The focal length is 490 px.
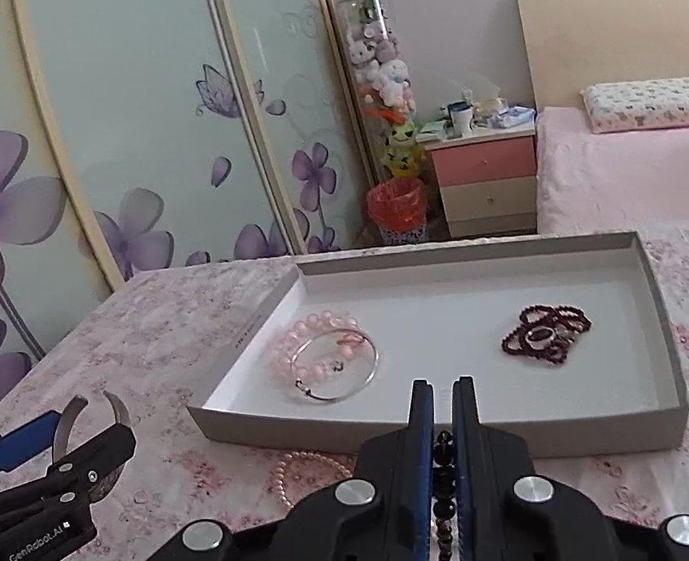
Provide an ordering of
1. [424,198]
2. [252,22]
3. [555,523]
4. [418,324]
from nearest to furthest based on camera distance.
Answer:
[555,523]
[418,324]
[252,22]
[424,198]

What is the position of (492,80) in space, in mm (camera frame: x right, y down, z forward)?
(656, -927, 2069)

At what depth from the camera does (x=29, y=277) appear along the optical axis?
2.874ft

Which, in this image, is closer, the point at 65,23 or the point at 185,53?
the point at 65,23

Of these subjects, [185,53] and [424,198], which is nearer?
[185,53]

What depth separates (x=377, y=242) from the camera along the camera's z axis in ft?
7.884

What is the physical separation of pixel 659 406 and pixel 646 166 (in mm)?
1281

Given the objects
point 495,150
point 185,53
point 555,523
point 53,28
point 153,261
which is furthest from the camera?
point 495,150

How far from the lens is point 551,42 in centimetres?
181.9

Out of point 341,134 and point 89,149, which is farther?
point 341,134

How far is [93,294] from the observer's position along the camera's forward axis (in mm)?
1034

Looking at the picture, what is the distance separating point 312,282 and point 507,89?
1.958 m

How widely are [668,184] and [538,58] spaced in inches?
41.32

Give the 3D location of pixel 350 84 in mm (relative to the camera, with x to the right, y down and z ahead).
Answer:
(3, -966, 2321)

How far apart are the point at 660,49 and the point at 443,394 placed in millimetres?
2103

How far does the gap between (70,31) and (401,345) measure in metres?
1.148

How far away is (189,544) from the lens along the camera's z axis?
70mm

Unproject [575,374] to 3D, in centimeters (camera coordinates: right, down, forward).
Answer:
(14.8, 6.2, 29.1)

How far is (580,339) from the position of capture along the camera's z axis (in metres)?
0.315

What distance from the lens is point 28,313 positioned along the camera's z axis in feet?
2.851

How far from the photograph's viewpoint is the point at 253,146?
167.9 centimetres

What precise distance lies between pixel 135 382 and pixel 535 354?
1.235 feet

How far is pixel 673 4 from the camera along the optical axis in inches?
59.36
